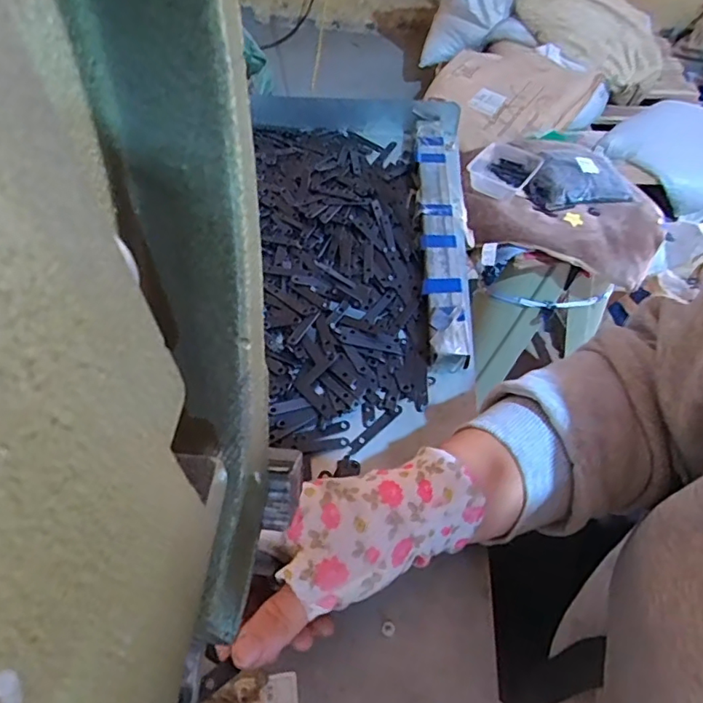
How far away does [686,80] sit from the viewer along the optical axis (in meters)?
2.119

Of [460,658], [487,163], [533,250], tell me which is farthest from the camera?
[487,163]

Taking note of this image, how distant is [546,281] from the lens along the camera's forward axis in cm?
102.0

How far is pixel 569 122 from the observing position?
191.5 centimetres

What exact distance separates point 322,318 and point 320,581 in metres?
0.240

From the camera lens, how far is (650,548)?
11.44 inches

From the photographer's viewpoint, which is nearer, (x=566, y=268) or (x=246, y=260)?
(x=246, y=260)

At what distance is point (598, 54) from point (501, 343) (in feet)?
4.453

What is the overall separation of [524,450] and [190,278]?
9.20 inches

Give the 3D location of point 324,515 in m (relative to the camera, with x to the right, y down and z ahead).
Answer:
(-0.013, 0.081, 0.271)

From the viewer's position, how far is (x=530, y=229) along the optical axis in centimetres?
96.5

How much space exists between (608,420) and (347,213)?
12.65 inches

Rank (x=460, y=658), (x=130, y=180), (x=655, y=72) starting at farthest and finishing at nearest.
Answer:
(x=655, y=72), (x=460, y=658), (x=130, y=180)

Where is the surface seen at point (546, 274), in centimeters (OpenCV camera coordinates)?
(35.6, -14.0, 100.6)

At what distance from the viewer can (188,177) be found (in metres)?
0.129

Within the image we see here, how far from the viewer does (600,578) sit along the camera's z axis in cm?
46.0

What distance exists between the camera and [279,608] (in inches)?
10.34

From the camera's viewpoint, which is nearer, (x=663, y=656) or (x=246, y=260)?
(x=246, y=260)

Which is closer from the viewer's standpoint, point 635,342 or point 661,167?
point 635,342

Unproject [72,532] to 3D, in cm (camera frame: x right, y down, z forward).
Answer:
(-4.2, 2.7, 8.3)

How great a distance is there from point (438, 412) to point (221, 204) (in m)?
0.311

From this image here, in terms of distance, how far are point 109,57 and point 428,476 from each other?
0.238m

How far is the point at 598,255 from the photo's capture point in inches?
37.70
